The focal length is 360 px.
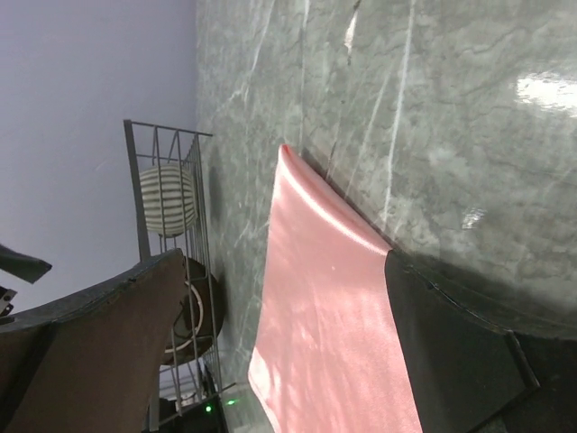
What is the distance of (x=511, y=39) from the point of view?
0.336 feet

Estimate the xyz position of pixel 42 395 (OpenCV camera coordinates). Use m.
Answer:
(-0.049, 0.035, 0.068)

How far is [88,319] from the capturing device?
0.08 metres

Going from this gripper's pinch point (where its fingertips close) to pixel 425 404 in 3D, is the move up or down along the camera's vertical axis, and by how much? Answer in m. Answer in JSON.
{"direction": "down", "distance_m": 0.037}

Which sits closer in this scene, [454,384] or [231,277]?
[454,384]

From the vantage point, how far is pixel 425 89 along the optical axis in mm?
134

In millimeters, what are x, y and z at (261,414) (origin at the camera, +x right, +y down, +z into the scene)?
(-38, 221, 390)

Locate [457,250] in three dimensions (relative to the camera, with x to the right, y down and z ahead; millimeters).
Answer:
(58, 13, 126)

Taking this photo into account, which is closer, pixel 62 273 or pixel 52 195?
pixel 52 195

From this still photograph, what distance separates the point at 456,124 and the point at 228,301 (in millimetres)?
437

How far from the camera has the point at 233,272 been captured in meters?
0.46

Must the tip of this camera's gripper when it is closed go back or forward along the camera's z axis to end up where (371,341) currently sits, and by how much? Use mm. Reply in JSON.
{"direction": "forward", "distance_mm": 29}

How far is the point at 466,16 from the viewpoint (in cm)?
11.5

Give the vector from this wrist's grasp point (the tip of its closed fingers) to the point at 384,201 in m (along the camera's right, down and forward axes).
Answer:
(0.046, -0.024, 0.013)

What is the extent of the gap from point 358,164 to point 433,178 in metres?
0.05

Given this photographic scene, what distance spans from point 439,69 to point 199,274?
0.44 m

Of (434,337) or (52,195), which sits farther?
(52,195)

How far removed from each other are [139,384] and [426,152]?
12.8 cm

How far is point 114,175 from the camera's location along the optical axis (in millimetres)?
680

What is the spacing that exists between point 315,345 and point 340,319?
0.148ft

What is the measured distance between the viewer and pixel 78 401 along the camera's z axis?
79 millimetres

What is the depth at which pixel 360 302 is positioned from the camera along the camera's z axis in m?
0.19

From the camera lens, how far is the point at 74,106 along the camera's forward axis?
0.61 m

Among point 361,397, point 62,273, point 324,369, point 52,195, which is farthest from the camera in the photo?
point 62,273

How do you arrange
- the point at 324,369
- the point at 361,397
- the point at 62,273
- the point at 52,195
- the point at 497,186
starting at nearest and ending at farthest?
the point at 497,186 → the point at 361,397 → the point at 324,369 → the point at 52,195 → the point at 62,273

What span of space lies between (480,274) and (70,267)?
815 mm

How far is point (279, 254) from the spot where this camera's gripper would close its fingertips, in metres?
0.12
